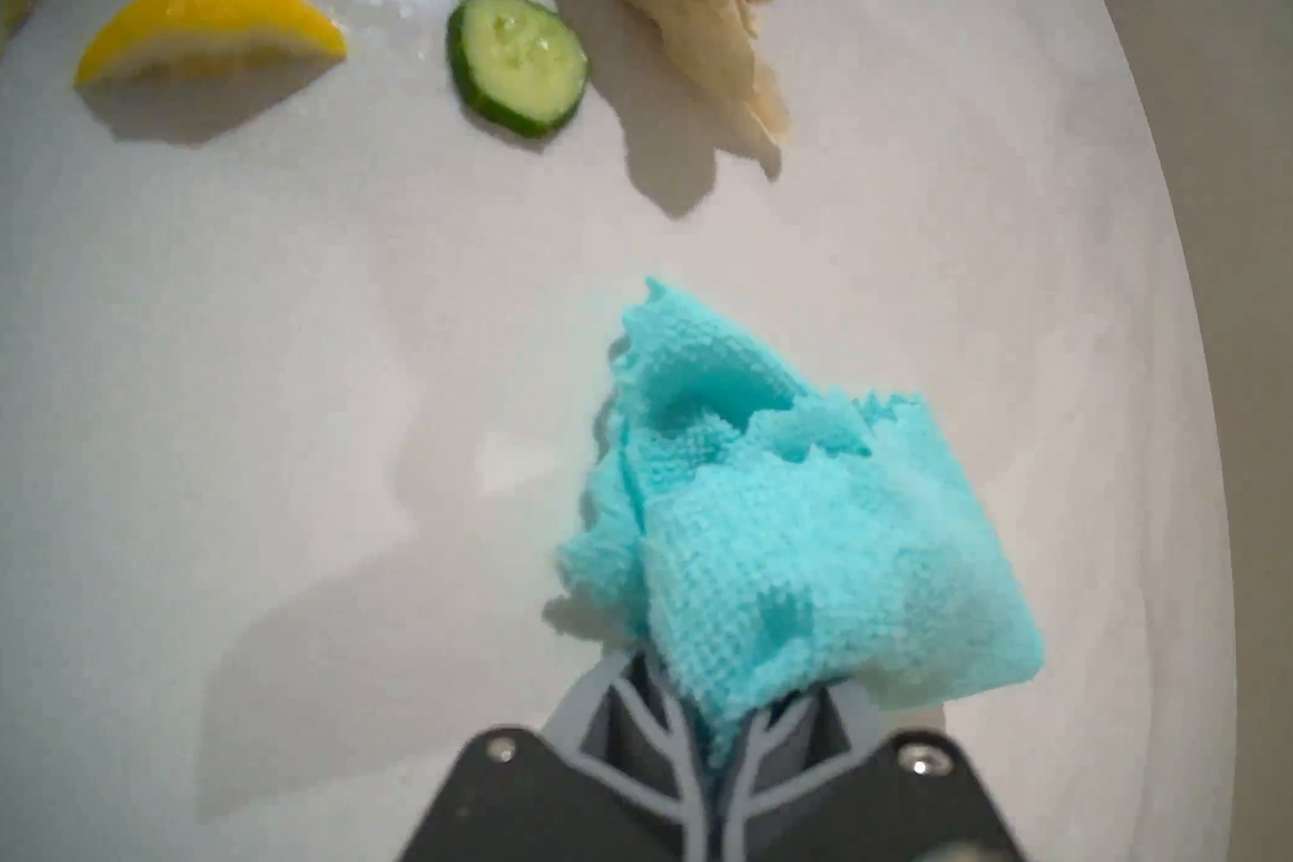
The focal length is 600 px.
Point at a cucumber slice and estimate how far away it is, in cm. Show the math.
Location: (520, 66)
Endpoints: (447, 28), (581, 95)
Apparent size = sqrt((581 - 447)^2 + (95 - 28)^2) = 150 px
Real size ≈ 2.8 cm
Depth = focal length * real size / apparent size = 600 * 2.8 / 150 = 11.2 cm
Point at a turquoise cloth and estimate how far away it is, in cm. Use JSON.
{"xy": [793, 536], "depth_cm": 8.9}
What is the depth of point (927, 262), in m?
0.193
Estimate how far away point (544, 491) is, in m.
0.102
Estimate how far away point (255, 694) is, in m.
0.072
